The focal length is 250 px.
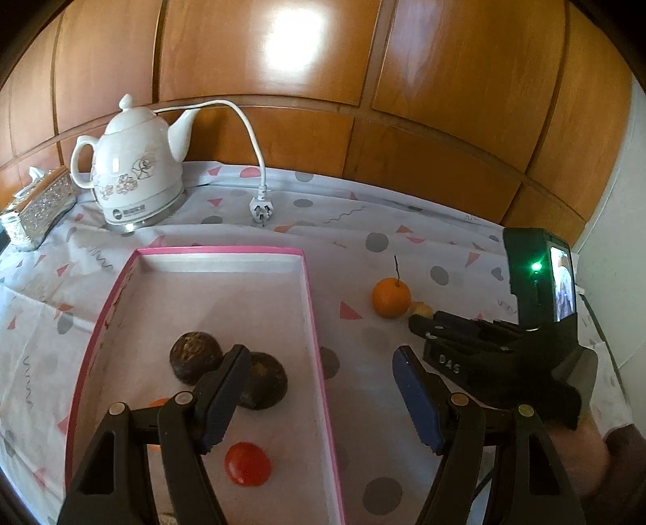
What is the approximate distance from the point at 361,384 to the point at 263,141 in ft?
1.284

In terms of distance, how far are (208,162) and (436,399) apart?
45.6cm

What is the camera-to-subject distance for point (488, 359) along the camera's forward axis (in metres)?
0.114

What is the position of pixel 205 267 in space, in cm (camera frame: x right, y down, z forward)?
(-11.5, -1.3, 23.0)

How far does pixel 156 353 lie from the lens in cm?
16.6

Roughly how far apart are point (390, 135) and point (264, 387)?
0.410 meters

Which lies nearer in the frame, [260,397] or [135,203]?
[260,397]

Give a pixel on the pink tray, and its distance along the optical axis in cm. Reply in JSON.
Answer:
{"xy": [309, 323], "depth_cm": 19.5}

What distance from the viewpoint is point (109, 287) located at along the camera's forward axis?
0.201 m

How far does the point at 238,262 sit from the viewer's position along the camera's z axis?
0.234m

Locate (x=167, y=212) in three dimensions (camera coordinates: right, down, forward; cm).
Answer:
(-22.6, -10.1, 30.6)

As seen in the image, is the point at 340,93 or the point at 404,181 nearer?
the point at 340,93

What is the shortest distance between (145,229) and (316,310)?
0.253 m

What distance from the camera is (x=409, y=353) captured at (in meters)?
0.103

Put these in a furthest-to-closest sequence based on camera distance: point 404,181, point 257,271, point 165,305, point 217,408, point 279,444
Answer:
1. point 404,181
2. point 257,271
3. point 165,305
4. point 279,444
5. point 217,408

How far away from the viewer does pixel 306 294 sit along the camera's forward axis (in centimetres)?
21.4

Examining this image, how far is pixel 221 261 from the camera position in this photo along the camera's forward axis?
0.229 meters

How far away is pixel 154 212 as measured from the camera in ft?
0.936
